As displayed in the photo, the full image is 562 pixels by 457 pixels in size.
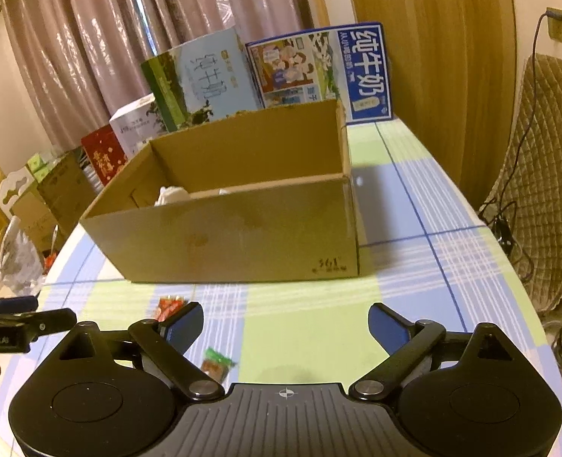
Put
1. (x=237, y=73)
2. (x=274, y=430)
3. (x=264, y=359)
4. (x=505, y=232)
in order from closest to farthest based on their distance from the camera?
(x=274, y=430), (x=264, y=359), (x=237, y=73), (x=505, y=232)

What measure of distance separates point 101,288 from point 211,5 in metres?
1.372

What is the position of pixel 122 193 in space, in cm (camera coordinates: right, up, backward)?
(-24.3, 5.5, -38.2)

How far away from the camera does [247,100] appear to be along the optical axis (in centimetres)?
53.5

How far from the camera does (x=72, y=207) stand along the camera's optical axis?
110.6 cm

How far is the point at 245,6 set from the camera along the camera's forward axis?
3.536 feet

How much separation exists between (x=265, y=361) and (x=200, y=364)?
0.071 meters

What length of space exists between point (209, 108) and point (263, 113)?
205 millimetres

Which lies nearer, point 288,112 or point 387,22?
point 288,112

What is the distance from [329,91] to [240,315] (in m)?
0.480

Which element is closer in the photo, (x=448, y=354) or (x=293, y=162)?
(x=448, y=354)

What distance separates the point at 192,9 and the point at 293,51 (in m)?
1.057

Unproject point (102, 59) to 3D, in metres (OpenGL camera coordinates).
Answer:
(-1.014, 0.963, -1.149)

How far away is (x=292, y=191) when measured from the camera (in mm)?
229

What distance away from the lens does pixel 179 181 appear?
0.506 metres

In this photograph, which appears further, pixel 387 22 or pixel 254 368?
pixel 387 22

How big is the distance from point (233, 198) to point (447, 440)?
228mm

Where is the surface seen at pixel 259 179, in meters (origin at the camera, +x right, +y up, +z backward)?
(-0.037, 0.084, -0.482)

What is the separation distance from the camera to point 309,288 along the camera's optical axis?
1.006ft

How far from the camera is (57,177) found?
1.021 metres

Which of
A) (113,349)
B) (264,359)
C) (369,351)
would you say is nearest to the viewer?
(113,349)

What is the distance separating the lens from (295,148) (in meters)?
0.431

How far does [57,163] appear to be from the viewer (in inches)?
41.71
